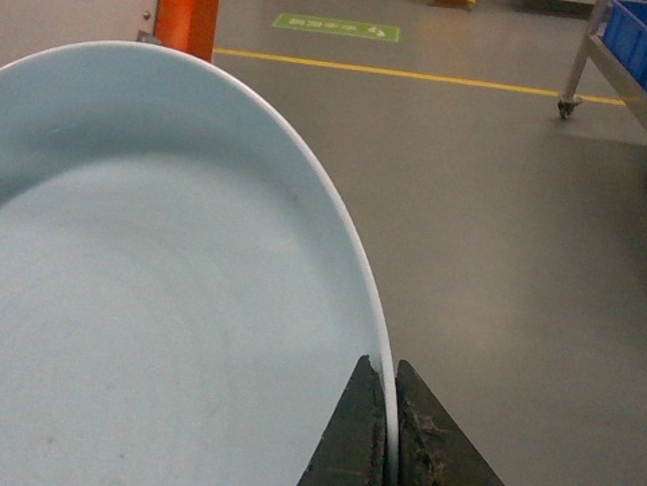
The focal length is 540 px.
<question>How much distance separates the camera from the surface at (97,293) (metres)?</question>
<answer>0.137 metres from the camera.</answer>
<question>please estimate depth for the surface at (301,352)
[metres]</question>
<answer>Estimated at 0.112 metres.</answer>
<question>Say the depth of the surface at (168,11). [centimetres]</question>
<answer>About 119.0 centimetres from the camera.</answer>
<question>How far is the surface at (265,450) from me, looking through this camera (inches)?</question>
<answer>Somewhere near 4.3 inches.</answer>
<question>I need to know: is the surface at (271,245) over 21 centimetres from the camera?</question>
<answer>No</answer>
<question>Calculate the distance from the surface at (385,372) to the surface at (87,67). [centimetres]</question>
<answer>Roughly 9.9 centimetres in a straight line.</answer>
